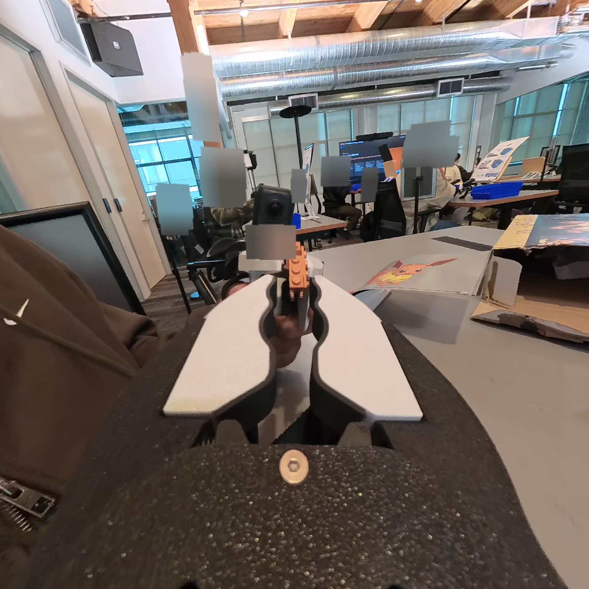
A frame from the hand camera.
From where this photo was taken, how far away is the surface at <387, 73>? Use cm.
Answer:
448 centimetres
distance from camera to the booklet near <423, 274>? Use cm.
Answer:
31 centimetres
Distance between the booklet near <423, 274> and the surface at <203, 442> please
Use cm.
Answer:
32 centimetres
